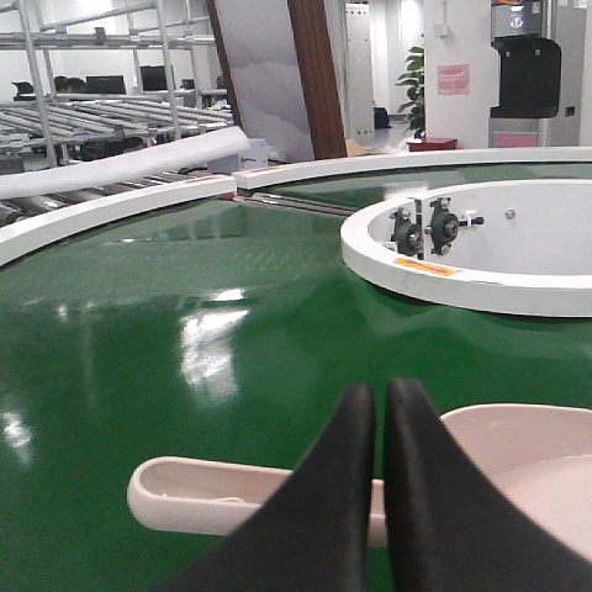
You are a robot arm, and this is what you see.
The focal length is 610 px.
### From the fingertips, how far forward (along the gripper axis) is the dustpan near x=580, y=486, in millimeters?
About 193 mm

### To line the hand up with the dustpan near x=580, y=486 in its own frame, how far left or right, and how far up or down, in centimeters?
Right by 12.7 cm, down by 18.8 cm

